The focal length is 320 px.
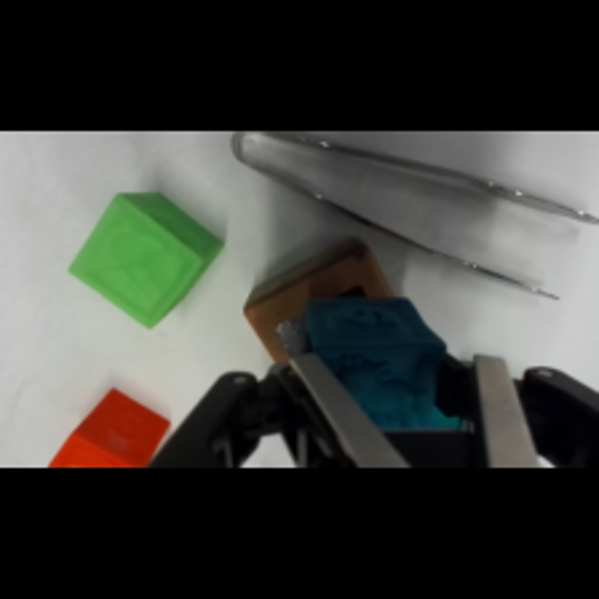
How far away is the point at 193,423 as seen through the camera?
8.9 centimetres

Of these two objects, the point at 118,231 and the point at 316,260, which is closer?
the point at 118,231

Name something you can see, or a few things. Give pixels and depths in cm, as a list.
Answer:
- blue cube [375,354]: 12.9 cm
- wooden block [314,284]: 19.1 cm

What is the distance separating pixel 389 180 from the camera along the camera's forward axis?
0.683 ft

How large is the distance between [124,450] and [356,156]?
253 mm

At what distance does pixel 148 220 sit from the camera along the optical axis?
6.67 inches

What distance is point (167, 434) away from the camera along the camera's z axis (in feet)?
0.871

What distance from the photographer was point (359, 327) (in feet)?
0.463

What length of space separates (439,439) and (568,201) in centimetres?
21.6

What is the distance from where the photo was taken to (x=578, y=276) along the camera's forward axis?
0.224 m

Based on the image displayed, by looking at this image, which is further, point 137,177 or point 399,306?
point 137,177

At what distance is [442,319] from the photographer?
0.778 feet

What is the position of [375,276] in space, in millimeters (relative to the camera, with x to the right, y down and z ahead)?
(44, -16, 188)

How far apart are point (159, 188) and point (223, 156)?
0.157 ft

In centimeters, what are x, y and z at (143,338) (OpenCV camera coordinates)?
(-11.9, 2.6, 24.5)

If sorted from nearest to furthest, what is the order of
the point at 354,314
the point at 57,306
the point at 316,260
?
the point at 354,314, the point at 316,260, the point at 57,306

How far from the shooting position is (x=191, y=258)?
0.175 metres

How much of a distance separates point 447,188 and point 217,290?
169 millimetres
